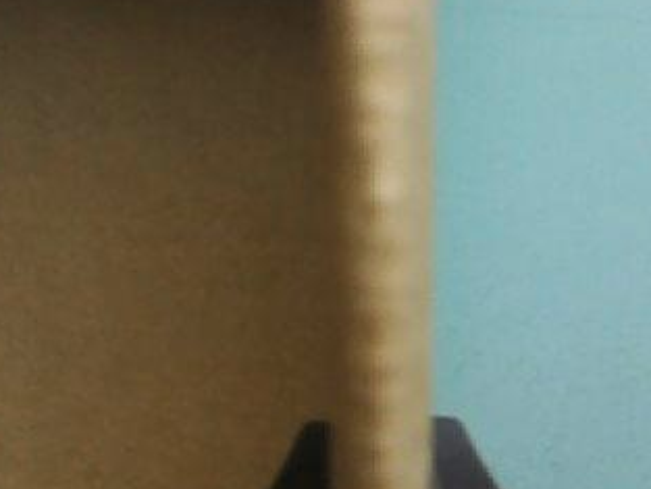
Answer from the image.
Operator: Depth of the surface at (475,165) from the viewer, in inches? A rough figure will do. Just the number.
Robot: 19
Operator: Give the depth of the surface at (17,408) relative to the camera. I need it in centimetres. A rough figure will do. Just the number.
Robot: 19
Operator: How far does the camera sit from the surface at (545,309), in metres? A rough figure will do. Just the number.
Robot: 0.44
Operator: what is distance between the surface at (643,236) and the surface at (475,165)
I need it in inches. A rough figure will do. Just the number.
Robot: 3
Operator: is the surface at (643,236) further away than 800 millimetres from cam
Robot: no
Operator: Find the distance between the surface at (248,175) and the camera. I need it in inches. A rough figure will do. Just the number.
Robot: 7
